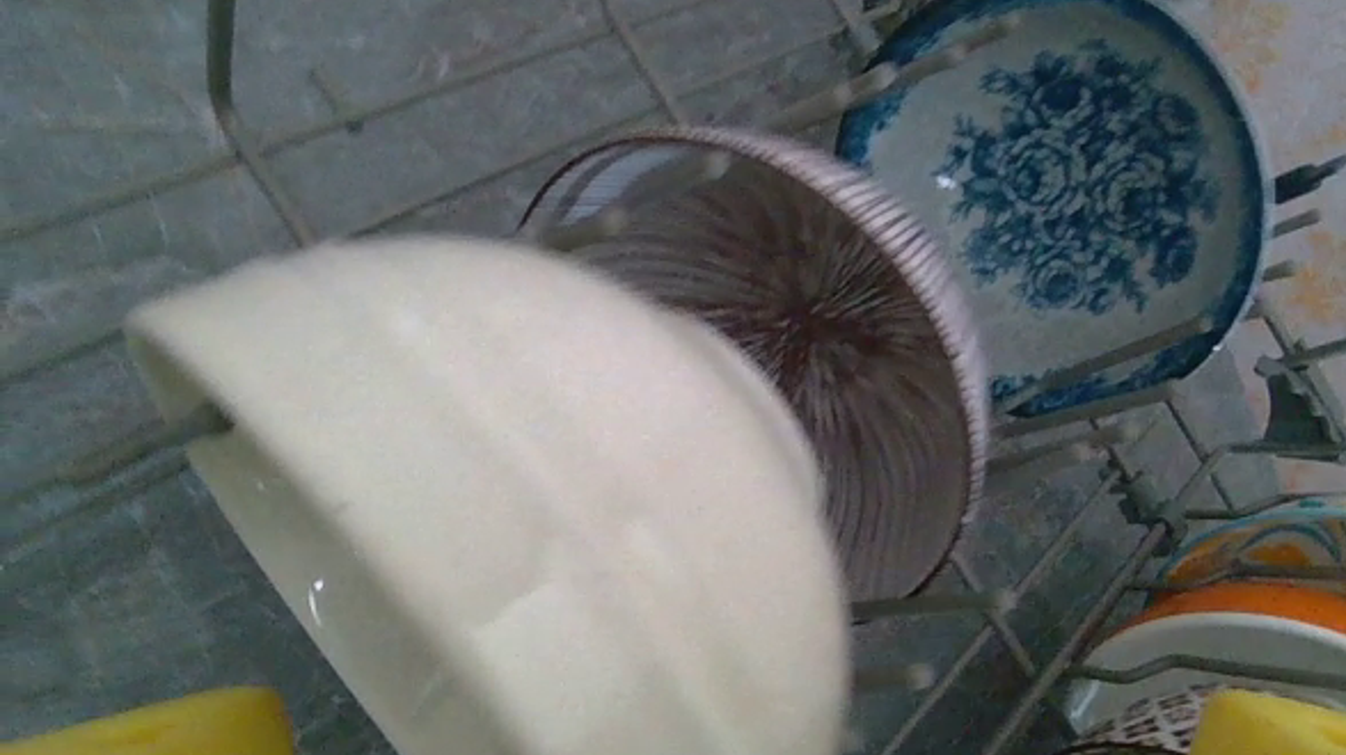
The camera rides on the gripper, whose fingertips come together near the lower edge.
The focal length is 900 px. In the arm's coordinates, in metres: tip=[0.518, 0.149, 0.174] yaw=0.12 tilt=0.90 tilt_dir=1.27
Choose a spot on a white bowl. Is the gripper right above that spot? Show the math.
White bowl: pixel (532, 506)
Spot straight below the gripper: (745, 733)
Offset right in the picture ≈ -0.027 m
Offset up in the picture ≈ 0.019 m
Picture right, in the arm's axes = (cos(yaw), sin(yaw)) = (cos(0.12), sin(0.12)) = (0.993, 0.120)
Picture up, in the arm's axes = (-sin(yaw), cos(yaw)) = (-0.120, 0.993)
Move = offset right × picture right + offset up × picture up = -0.027 × (0.993, 0.120) + 0.019 × (-0.120, 0.993) = (-0.029, 0.016) m
Goal = tip + move = (0.518, 0.149) + (-0.029, 0.016) = (0.489, 0.165) m
Distance to move = √((-0.029)² + 0.016²) = 0.033 m
Lined up (within 0.02 m)? 0.033 ≥ 0.02, so no
